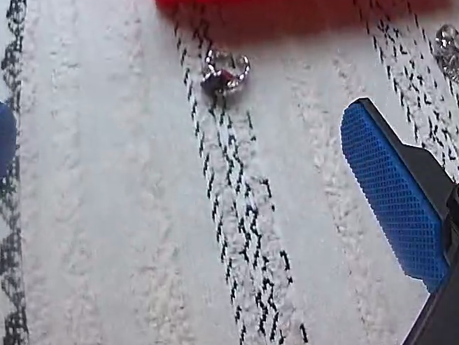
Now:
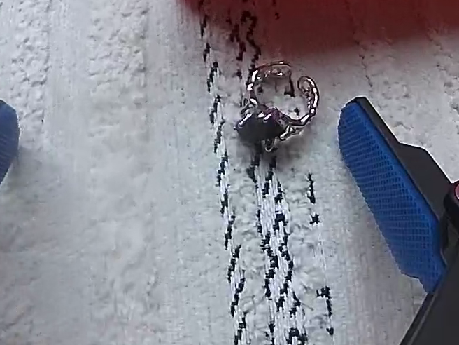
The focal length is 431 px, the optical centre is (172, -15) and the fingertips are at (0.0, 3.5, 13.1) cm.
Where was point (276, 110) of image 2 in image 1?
[223, 70]
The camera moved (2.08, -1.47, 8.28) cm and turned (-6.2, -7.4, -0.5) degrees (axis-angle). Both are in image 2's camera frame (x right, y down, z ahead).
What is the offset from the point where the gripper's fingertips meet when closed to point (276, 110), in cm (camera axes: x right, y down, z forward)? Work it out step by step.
Match in image 1: (223, 70)
Lens distortion: small
Without the rotation = (223, 70) rotated by (6.2, 7.4, 0.5) degrees = (279, 24)
Shift in y = 24 - 110 = -86 px
Pixels from centre = 24 - (-15) = 39 px
Depth = (focal length * move down - pixels from centre * move ahead) / shift = (431 * (-1.47) - 39 * 8.28) / (-86) = (-633.57 - 322.92) / (-86) = -956.49 / (-86) = 11.1 cm
Right of the camera: about 2.8 cm
Down from the camera: about 3.4 cm
From the fingertips = (right, down, depth) - fingertips = (2.8, 3.4, 11.1) - (0.0, 3.5, 13.1) = (2.8, -0.1, -2.0) cm
Is that point where the fingertips would close? maybe
